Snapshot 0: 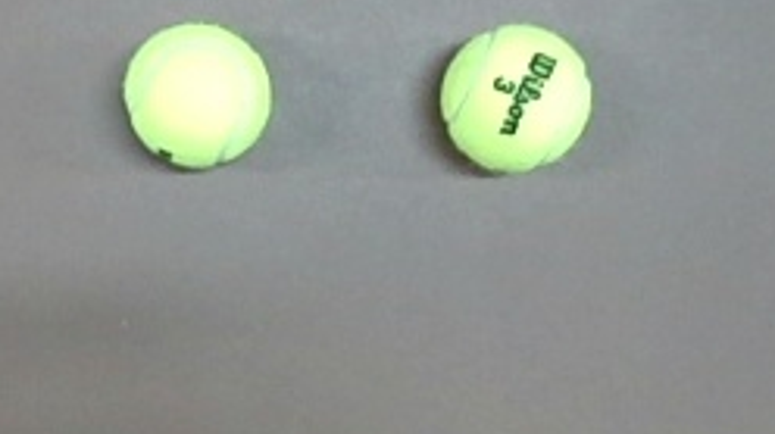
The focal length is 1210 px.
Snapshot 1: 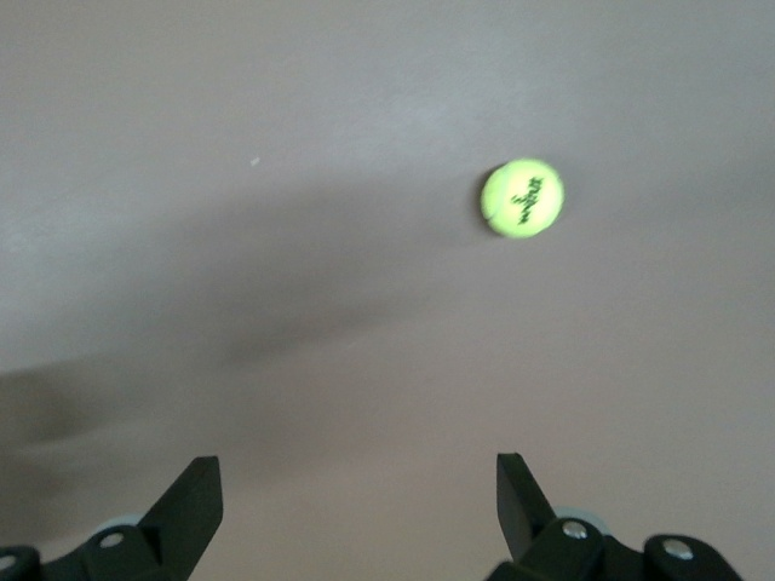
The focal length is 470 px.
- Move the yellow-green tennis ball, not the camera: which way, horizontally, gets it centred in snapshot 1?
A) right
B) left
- B) left
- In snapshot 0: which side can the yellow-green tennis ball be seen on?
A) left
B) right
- A) left
